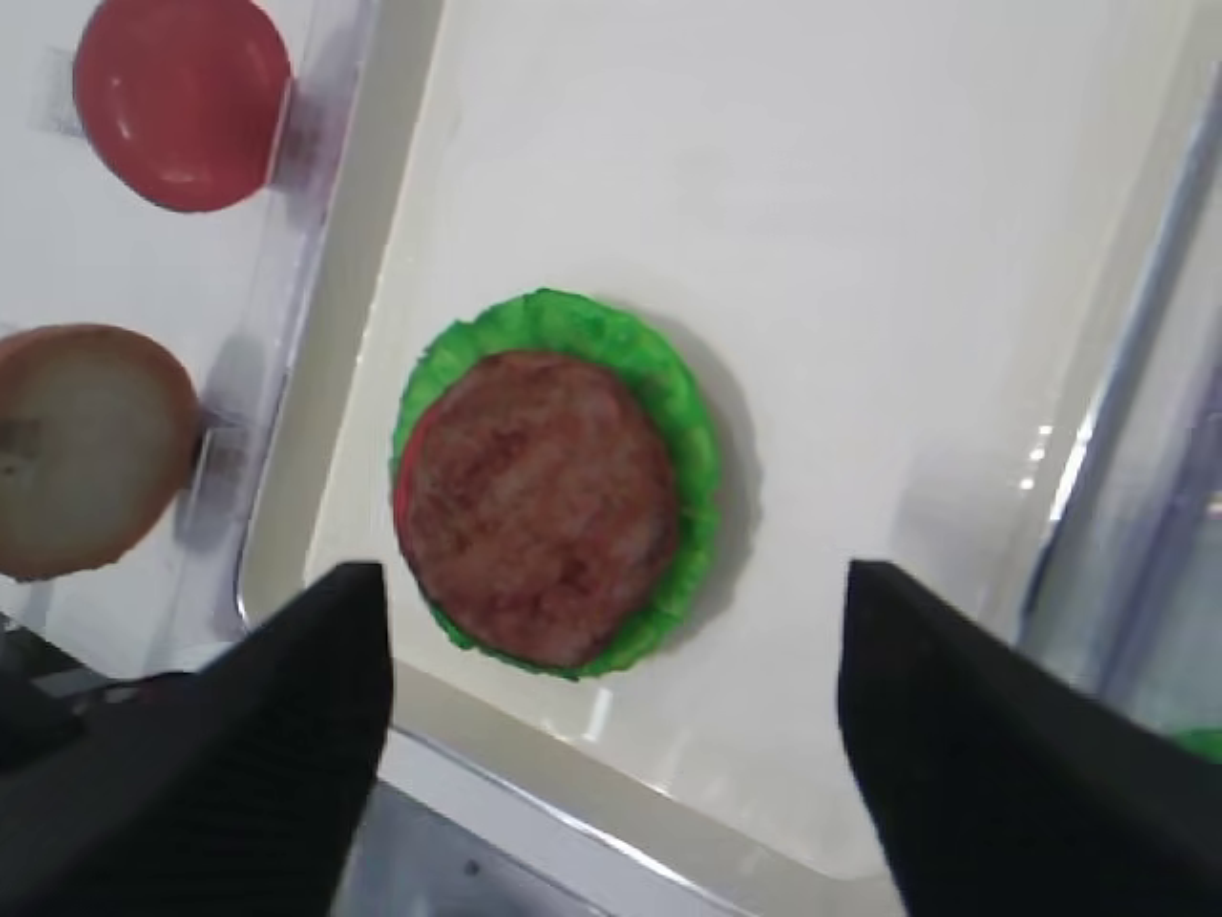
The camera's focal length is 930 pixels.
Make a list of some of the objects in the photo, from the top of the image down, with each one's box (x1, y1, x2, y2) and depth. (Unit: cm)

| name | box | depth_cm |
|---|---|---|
| white tray | [244, 0, 1191, 913] | 27.1 |
| red toy tomato slice | [73, 0, 292, 212] | 31.3 |
| white tray | [0, 0, 376, 678] | 36.6 |
| green toy lettuce | [390, 288, 720, 680] | 29.0 |
| brown toy meat patty | [395, 352, 678, 667] | 26.3 |
| red toy tomato slice | [391, 403, 437, 564] | 29.9 |

